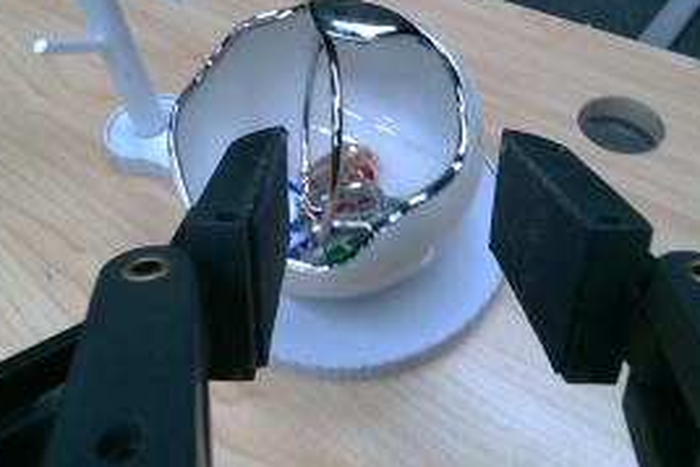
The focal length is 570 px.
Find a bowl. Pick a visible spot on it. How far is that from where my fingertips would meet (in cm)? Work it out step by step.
Where the fingertips would meet: at (391, 189), depth ≈ 11.2 cm
Bowl: at (380, 150), depth ≈ 29.6 cm
Forward = object depth - fingertip depth = 29.6 - 11.2 = 18.4 cm
Right of the fingertips ≈ 0.9 cm
Down from the fingertips ≈ -1.0 cm
Total distance = √(forward² + right² + down²) = √(18.4² + 0.9² + (-1.0)²) = 18.4 cm
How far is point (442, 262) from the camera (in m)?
0.27
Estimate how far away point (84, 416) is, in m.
0.05
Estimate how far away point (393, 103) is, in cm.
28.7
